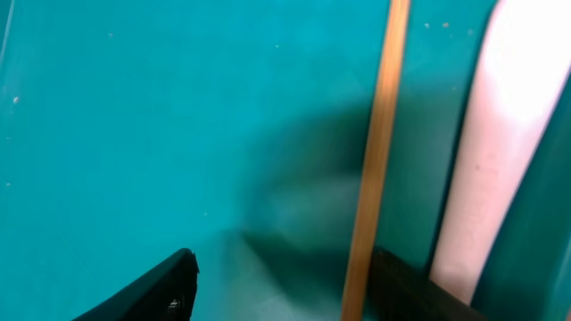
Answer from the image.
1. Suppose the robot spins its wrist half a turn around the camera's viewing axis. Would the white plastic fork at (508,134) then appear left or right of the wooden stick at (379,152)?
left
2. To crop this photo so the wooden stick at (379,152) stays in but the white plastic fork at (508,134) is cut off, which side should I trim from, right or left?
right
